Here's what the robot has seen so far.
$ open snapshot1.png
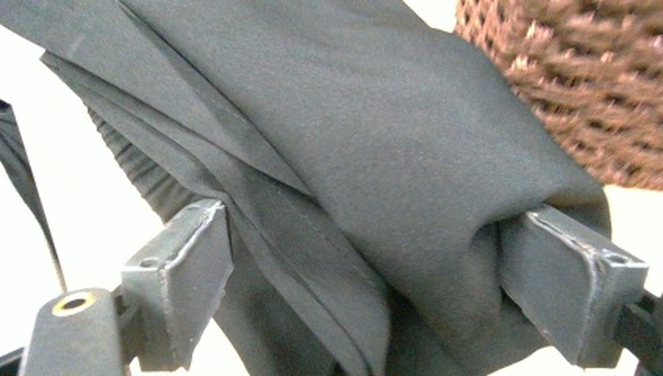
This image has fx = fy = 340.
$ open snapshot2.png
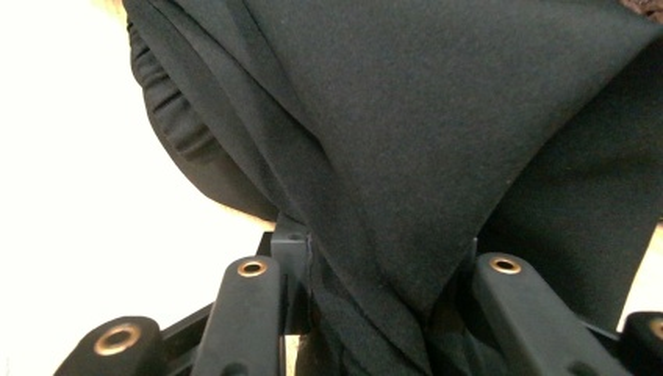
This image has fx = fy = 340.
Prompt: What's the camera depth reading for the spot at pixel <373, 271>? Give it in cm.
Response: 8.0 cm

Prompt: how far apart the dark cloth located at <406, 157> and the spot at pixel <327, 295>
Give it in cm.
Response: 3.8 cm

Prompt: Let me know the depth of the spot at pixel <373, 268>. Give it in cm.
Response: 8.1 cm

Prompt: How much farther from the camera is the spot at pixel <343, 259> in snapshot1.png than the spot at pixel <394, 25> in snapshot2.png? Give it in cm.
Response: 2.3 cm

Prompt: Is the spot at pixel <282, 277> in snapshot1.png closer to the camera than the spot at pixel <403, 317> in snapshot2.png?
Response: No

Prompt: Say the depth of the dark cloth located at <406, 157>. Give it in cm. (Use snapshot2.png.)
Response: 7.6 cm

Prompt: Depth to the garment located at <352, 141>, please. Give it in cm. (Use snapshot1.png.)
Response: 9.5 cm

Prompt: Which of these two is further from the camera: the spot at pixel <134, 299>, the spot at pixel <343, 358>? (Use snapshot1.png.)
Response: The spot at pixel <343, 358>

